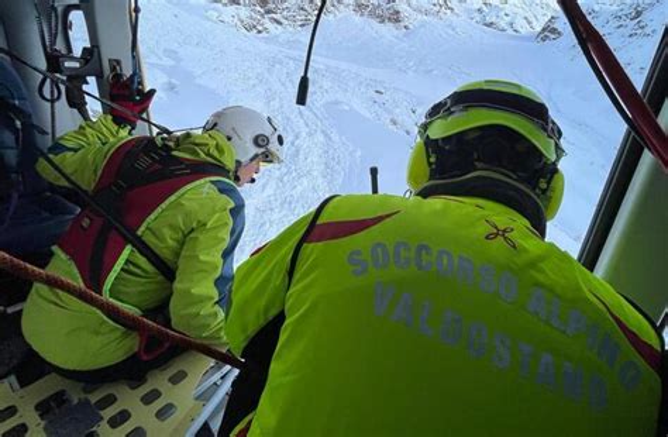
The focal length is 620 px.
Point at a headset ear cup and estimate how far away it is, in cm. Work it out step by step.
Position in the image: (554, 195)
Edge pixels: (548, 219), (560, 171)
Size in the image = √((560 - 548)² + (219 - 171)²) = 49 px
Real size ≈ 9.2 cm
Depth = focal length × real size / size in the image = 620 × 9.2 / 49 = 116.4 cm
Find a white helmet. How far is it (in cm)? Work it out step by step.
Position in the image: (248, 133)
Edge pixels: (213, 113), (279, 152)
Size in the image = √((279 - 213)² + (152 - 113)²) = 77 px
Real size ≈ 23.2 cm
Depth = focal length × real size / size in the image = 620 × 23.2 / 77 = 186.8 cm
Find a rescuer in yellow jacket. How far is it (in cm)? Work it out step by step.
Position in the image: (164, 220)
Edge pixels: (65, 375), (229, 107)
Size in the image = √((229 - 65)² + (375 - 107)²) = 314 px
Real size ≈ 75.6 cm
Depth = focal length × real size / size in the image = 620 × 75.6 / 314 = 149.3 cm
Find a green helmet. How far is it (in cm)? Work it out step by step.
Position in the image: (493, 133)
Edge pixels: (419, 130), (563, 152)
Size in the image = √((563 - 419)² + (152 - 130)²) = 146 px
Real size ≈ 25.4 cm
Depth = focal length × real size / size in the image = 620 × 25.4 / 146 = 107.9 cm
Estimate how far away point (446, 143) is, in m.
1.10
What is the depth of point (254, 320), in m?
0.95
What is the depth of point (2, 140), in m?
1.76
